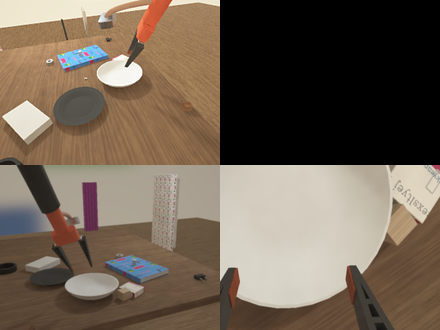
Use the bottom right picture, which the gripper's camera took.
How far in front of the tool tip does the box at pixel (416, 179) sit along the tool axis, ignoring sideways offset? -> 13.9 centimetres
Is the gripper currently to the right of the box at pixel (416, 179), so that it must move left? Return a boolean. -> false
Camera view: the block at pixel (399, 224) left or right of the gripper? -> right
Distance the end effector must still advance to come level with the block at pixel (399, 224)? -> 10.8 centimetres
